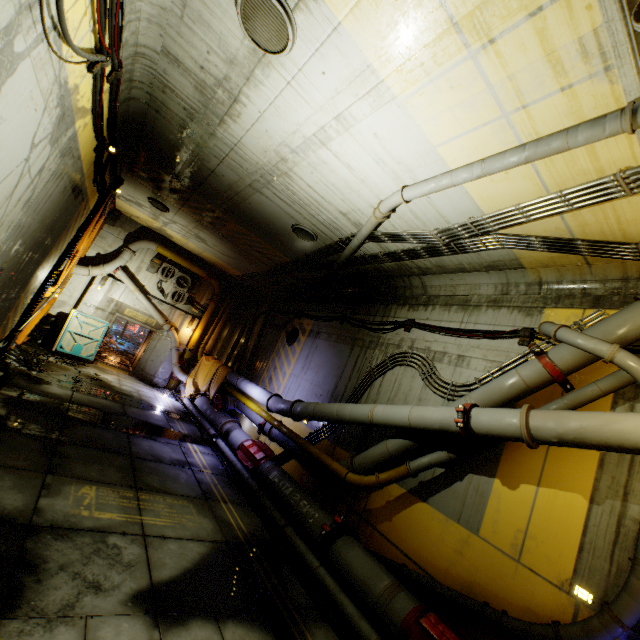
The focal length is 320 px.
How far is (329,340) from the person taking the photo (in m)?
11.5

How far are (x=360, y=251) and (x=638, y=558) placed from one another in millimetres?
7654

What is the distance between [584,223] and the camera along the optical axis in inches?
199

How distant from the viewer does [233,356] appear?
17.6 metres

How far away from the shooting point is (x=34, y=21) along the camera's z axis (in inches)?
113

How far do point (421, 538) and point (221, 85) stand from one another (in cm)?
911

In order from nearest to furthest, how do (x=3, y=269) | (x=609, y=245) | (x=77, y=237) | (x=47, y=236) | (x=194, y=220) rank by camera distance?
(x=609, y=245) < (x=3, y=269) < (x=47, y=236) < (x=77, y=237) < (x=194, y=220)

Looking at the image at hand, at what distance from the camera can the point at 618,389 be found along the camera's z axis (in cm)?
487

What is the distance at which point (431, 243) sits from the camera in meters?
7.02

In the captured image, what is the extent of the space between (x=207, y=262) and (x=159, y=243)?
270 centimetres

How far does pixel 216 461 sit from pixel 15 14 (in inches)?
385

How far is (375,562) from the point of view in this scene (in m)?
5.73

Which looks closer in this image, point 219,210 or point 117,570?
point 117,570

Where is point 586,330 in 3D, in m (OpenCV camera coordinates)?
(4.30, 0.17, 5.16)

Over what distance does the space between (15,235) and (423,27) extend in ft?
22.1

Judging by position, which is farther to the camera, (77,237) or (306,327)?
(306,327)

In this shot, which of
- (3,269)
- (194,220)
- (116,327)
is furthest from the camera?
(116,327)

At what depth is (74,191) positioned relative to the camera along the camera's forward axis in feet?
23.5

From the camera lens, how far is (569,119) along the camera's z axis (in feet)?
12.3

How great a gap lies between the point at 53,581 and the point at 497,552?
20.5ft

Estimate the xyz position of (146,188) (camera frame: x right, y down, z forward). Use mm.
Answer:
(-6206, -4703, 11445)

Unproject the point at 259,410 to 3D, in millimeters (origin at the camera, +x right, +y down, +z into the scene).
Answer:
(-2052, 3069, 10852)

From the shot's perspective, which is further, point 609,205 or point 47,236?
point 47,236
